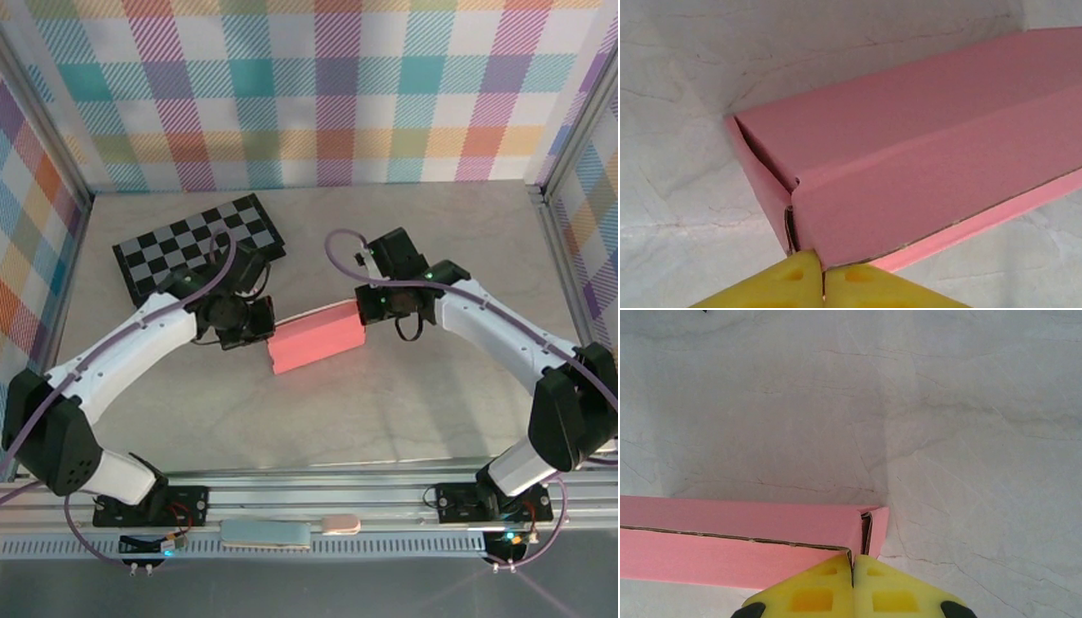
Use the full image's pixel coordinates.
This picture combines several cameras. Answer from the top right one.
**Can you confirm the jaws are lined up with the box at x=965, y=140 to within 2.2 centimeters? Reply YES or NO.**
NO.

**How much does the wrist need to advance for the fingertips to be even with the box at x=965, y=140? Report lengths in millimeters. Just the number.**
52

